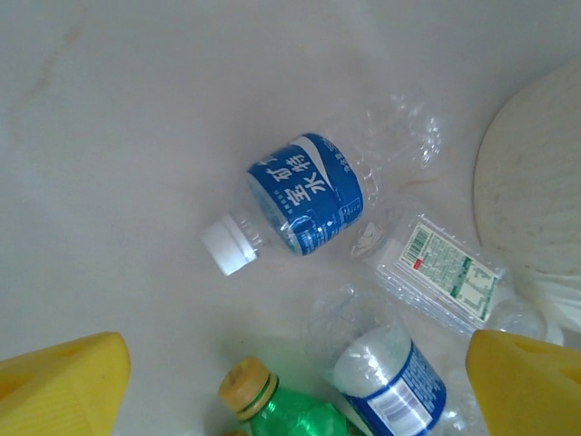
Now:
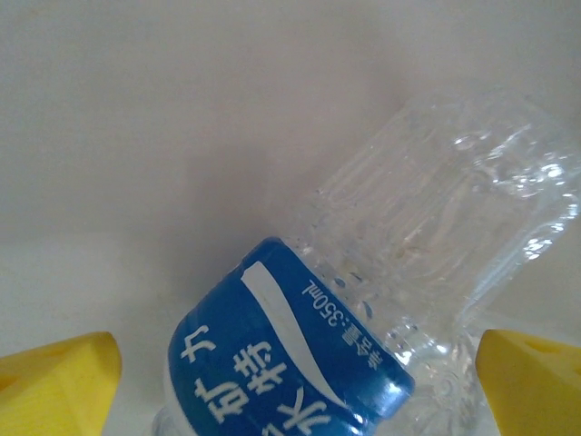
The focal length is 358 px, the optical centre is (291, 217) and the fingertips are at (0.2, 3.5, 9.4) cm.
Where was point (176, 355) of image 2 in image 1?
[256, 165]
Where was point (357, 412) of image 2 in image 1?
[336, 191]
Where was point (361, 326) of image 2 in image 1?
[343, 155]
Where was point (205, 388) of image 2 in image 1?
[271, 170]
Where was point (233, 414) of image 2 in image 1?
[284, 179]
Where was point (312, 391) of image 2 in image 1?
[319, 175]
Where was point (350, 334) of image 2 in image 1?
[338, 156]
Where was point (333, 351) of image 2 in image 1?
[330, 159]
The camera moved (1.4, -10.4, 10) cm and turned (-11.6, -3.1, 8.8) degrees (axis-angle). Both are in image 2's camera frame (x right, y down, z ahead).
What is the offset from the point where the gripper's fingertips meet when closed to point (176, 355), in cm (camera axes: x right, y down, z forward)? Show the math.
Same point in image 1: (256, 165)
Lens distortion: small
Corrected for the turn = (256, 165) rotated by (11.6, 3.1, -8.8) degrees = (261, 93)
Disparity in y = 93 - 355 = -262 px
Pixels from centre = 93 - 217 = -124 px
Depth = (focal length * move down - pixels from centre * move ahead) / disparity = (358 * (-10.4) - (-124) * 10) / (-262) = (-3723.2 - (-1240)) / (-262) = -2483.2 / (-262) = 9.5 cm
Right of the camera = (x - centre x) * depth / focal length = (176 - 291) * 9.5 / 358 = -3.1 cm
Down from the camera = (y - centre y) * depth / focal length = (355 - 217) * 9.5 / 358 = 3.7 cm
Offset = (right, down, depth) - fingertips = (-3.1, 3.7, 9.5) - (0.2, 3.5, 9.4) = (-3.3, 0.2, 0.1) cm
Between the fingers? maybe
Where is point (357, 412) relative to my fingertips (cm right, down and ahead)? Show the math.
Same point in image 1: (336, 191)
Lens distortion: small
Corrected for the turn = (336, 191) rotated by (11.6, 3.1, -8.8) degrees = (347, 107)
Disparity in y = 107 - 412 = -305 px
Pixels from centre = 107 - 217 = -110 px
Depth = (focal length * move down - pixels from centre * move ahead) / disparity = (358 * (-10.4) - (-110) * 10) / (-305) = (-3723.2 - (-1100)) / (-305) = -2623.2 / (-305) = 8.6 cm
Right of the camera = (x - centre x) * depth / focal length = (357 - 291) * 8.6 / 358 = 1.6 cm
Down from the camera = (y - centre y) * depth / focal length = (412 - 217) * 8.6 / 358 = 4.7 cm
Offset = (right, down, depth) - fingertips = (1.6, 4.7, 8.6) - (0.2, 3.5, 9.4) = (1.4, 1.2, -0.8) cm
Between the fingers? yes
